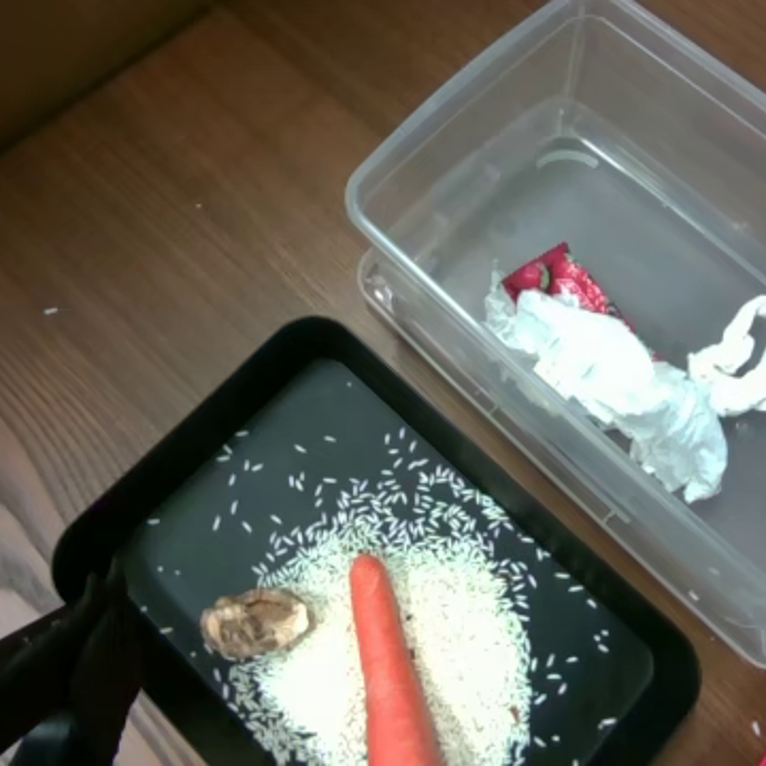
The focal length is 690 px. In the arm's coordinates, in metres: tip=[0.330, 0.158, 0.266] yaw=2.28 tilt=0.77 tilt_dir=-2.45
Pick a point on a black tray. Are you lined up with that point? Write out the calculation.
Black tray: at (311, 392)
Spot straight below the gripper: (453, 615)
Error right in the picture ≈ -0.081 m
Error up in the picture ≈ 0.120 m
Picture right, in the arm's axes = (cos(yaw), sin(yaw)) = (cos(2.28), sin(2.28)) = (-0.651, 0.759)
Picture up, in the arm's axes = (-sin(yaw), cos(yaw)) = (-0.759, -0.651)
Move = error right * picture right + error up * picture up = -0.081 * (-0.651, 0.759) + 0.120 * (-0.759, -0.651) = (-0.038, -0.140) m
Goal = tip + move = (0.330, 0.158) + (-0.038, -0.140) = (0.292, 0.018) m
Distance to move = sqrt((-0.038)^2 + (-0.140)^2) = 0.145 m
Lined up (within 0.02 m)? 0.145 >= 0.02, so no
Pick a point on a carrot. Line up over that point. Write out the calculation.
Carrot: at (403, 692)
Spot straight below the gripper: (453, 615)
Error right in the picture ≈ -0.023 m
Error up in the picture ≈ -0.034 m
Picture right, in the arm's axes = (cos(yaw), sin(yaw)) = (cos(2.28), sin(2.28)) = (-0.651, 0.759)
Picture up, in the arm's axes = (-sin(yaw), cos(yaw)) = (-0.759, -0.651)
Move = error right * picture right + error up * picture up = -0.023 * (-0.651, 0.759) + (-0.034) * (-0.759, -0.651) = (0.041, 0.005) m
Goal = tip + move = (0.330, 0.158) + (0.041, 0.005) = (0.371, 0.163) m
Distance to move = sqrt(0.041^2 + 0.005^2) = 0.041 m
Lined up already (within 0.02 m)? 0.041 >= 0.02, so no
